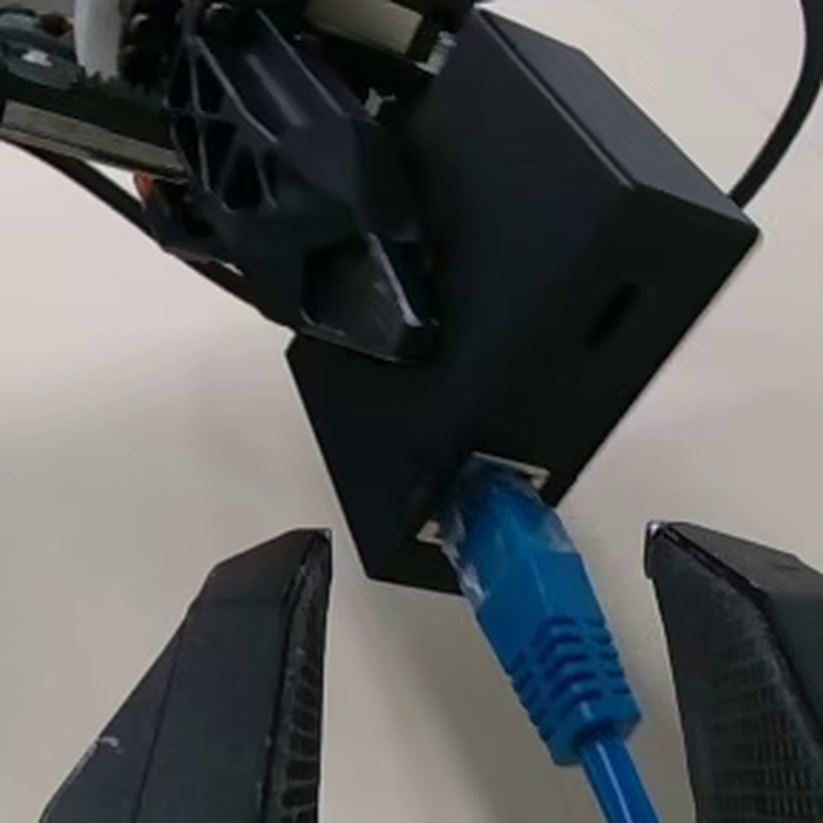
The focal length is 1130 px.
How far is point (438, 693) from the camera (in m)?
0.258
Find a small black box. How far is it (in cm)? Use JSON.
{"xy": [583, 242], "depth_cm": 10.7}
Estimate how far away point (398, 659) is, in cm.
26.8
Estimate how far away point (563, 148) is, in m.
0.112
